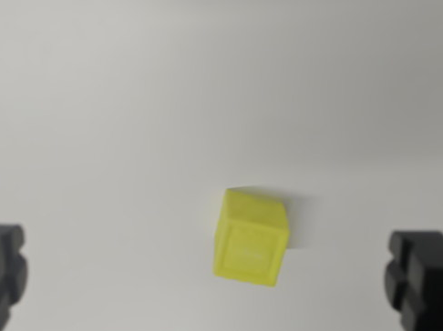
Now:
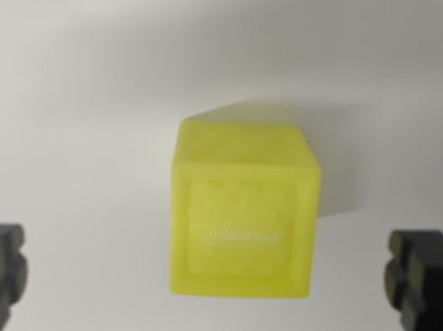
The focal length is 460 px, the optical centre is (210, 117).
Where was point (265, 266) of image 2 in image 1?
[258, 269]
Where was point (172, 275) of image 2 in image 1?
[215, 267]
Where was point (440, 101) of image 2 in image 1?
[354, 201]
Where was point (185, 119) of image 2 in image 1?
[228, 189]
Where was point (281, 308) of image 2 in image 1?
[257, 292]
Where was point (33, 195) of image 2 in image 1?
[141, 213]
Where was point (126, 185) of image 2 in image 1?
[190, 216]
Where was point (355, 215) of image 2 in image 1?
[304, 250]
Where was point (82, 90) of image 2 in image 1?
[179, 167]
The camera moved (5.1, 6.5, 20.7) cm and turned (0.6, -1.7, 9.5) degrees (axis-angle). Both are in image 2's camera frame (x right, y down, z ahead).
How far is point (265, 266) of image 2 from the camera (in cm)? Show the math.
In image 1: (258, 269)
Lens distortion: small
Corrected for the turn = (258, 269) rotated by (-0.6, 1.7, -9.5) degrees = (297, 264)
Parallax in x = 297 − 265 = 32 px
Pixels from centre = 297 − 210 = 87 px
Depth = (focal length × move right − pixels from centre × move ahead) ÷ parallax = (460 × 5.1 − 87 × 20.7) ÷ 32 = (2346 − 1800.9) ÷ 32 = 545.1 ÷ 32 = 17.0 cm
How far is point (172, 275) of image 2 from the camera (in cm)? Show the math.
In image 1: (215, 267)
Lens distortion: small
Corrected for the turn = (215, 267) rotated by (-0.6, 1.7, -9.5) degrees = (254, 269)
Parallax in x = 254 − 172 = 82 px
Pixels from centre = 254 − 210 = 44 px
Depth = (focal length × move right − pixels from centre × move ahead) ÷ parallax = (460 × 5.1 − 44 × 20.7) ÷ 82 = (2346 − 910.8) ÷ 82 = 1435.2 ÷ 82 = 17.5 cm
